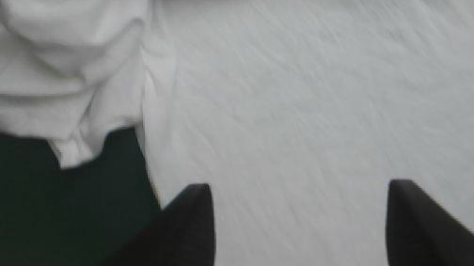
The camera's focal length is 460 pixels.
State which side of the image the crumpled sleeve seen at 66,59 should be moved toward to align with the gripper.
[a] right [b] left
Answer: a
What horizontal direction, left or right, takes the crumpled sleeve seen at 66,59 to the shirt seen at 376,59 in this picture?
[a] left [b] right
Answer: b
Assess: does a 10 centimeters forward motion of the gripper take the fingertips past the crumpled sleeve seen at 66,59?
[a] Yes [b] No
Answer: b
